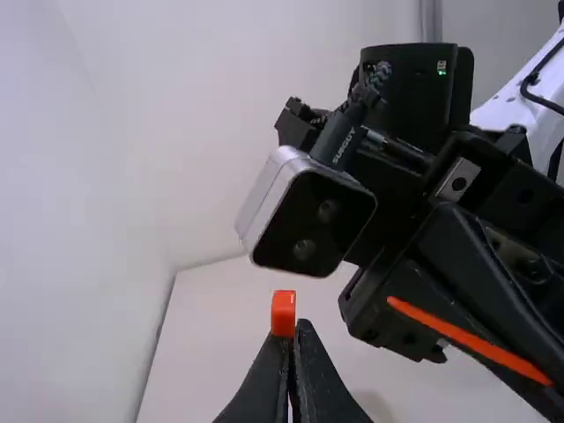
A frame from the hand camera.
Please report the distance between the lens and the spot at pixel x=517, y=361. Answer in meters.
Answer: 0.092 meters
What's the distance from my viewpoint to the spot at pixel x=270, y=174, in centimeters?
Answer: 12.4 centimeters
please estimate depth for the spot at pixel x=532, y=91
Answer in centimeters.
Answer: 26.3 centimeters
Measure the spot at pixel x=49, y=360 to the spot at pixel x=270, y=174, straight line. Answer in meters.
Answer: 0.502 meters
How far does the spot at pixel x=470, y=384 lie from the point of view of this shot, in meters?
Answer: 0.515 meters
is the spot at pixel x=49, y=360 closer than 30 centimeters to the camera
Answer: No
